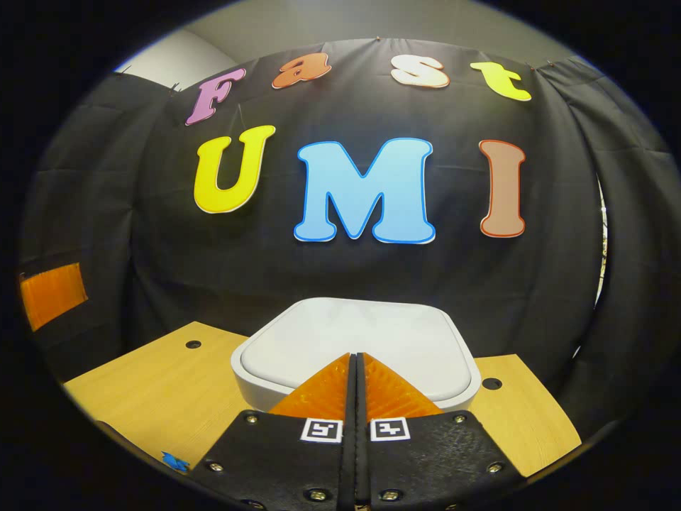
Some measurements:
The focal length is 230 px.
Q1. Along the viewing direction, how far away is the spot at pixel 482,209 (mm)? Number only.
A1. 463

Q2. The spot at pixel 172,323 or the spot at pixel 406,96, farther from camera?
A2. spot at pixel 172,323

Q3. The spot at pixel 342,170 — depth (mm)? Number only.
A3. 516

